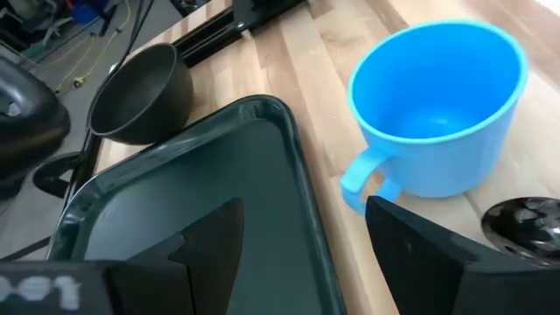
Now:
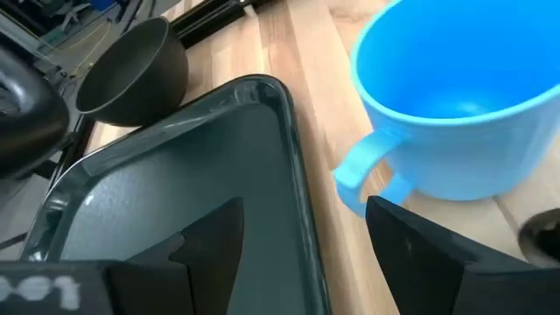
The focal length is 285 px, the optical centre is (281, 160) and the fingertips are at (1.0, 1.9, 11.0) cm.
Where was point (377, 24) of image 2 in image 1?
[371, 58]
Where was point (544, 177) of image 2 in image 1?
[500, 175]
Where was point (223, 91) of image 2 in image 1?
[229, 110]
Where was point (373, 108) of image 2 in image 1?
[368, 131]
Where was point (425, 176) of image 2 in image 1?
[410, 180]
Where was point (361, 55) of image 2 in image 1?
[356, 83]
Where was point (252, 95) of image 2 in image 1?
[256, 114]
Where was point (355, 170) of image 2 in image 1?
[356, 179]
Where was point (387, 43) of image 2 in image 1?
[376, 75]
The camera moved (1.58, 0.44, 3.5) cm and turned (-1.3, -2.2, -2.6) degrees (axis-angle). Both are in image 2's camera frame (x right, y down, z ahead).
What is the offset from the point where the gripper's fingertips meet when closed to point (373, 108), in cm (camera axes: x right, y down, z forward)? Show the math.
Match in image 1: (368, 131)
Lens distortion: small, but the shift is too small to rely on once the turn is undone
Depth ≈ 11.7 cm
Right of the camera = (x - centre x) × depth / focal length = (373 - 281) × 11.7 / 285 = 3.8 cm
Down from the camera = (y - centre y) × depth / focal length = (108 - 160) × 11.7 / 285 = -2.1 cm
Offset = (right, down, depth) - fingertips = (3.8, -2.1, 11.7) - (1.0, 1.9, 11.0) = (2.8, -4.0, 0.7) cm
Is that point where the fingertips would close? no
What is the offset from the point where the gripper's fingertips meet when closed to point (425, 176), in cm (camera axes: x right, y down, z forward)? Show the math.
Match in image 1: (410, 180)
Lens distortion: small
With the camera's turn undone = (410, 180) rotated by (1.3, 2.2, 2.6) degrees = (422, 180)
Parallax in y = 180 - 176 = 4 px, too small to triangulate
Depth ≈ 13.9 cm
Right of the camera = (x - centre x) × depth / focal length = (425 - 281) × 13.9 / 285 = 7.0 cm
Down from the camera = (y - centre y) × depth / focal length = (176 - 160) × 13.9 / 285 = 0.8 cm
Offset = (right, down, depth) - fingertips = (7.0, 0.8, 13.9) - (1.0, 1.9, 11.0) = (6.0, -1.1, 2.9) cm
Is that point where the fingertips would close? no
